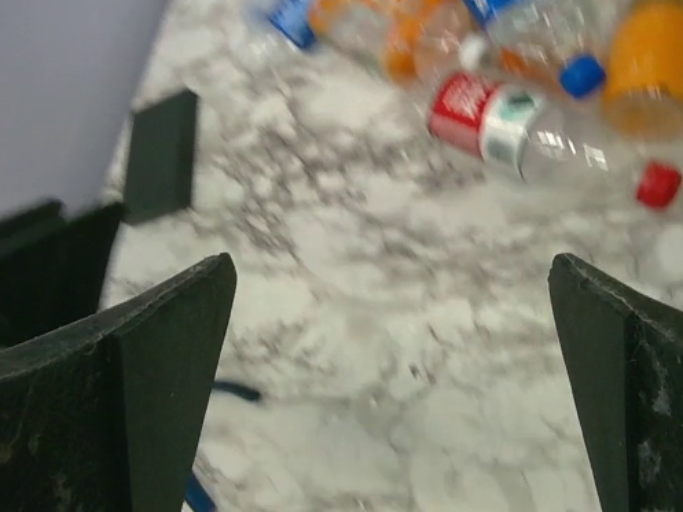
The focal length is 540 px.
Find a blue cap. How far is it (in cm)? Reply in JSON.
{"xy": [581, 76], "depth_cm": 38.3}
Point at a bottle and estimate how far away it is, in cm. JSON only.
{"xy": [646, 98], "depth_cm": 36.5}
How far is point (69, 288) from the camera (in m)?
0.27
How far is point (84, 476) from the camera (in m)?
0.08
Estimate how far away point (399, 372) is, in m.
0.45
